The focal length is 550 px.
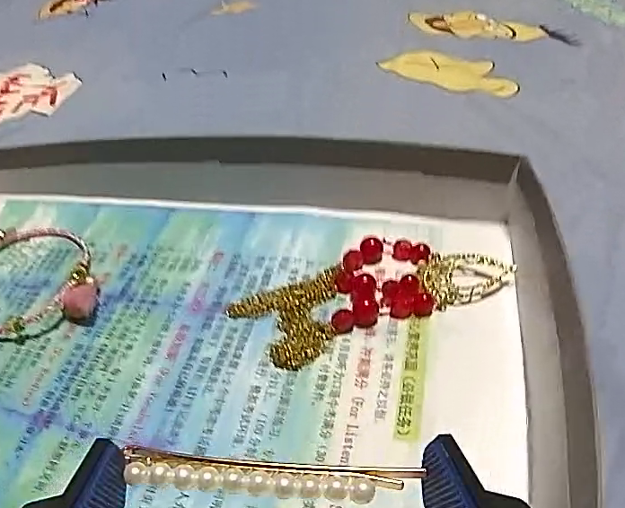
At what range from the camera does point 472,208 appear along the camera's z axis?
0.756 ft

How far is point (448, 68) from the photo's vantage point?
0.38 metres

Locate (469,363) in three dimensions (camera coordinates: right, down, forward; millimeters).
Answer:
(53, 35, 177)

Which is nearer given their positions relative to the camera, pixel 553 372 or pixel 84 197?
pixel 553 372

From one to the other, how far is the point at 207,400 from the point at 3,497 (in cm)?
7.6

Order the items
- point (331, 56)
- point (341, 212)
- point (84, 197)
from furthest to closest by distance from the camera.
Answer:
1. point (331, 56)
2. point (84, 197)
3. point (341, 212)

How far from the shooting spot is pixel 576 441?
0.12 metres

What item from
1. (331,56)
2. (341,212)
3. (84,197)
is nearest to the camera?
(341,212)

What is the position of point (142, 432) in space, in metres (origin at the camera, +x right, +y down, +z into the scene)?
(-0.054, 0.056, 0.163)

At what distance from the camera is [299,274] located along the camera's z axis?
21.7cm

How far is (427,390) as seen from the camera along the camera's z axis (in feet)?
0.56

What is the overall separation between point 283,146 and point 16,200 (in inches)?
6.10

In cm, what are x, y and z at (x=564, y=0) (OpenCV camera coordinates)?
(30.5, -31.0, 56.8)

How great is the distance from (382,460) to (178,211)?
0.15 metres

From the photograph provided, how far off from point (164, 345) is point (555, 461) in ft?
0.44

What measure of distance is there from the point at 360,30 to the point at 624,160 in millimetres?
256

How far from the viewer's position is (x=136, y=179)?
0.844 feet

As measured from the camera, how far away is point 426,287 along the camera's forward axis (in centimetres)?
20.5

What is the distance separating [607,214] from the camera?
0.24 meters

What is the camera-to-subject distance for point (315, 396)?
172 mm

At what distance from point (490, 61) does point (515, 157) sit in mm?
214

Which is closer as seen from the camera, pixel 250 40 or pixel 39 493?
pixel 39 493
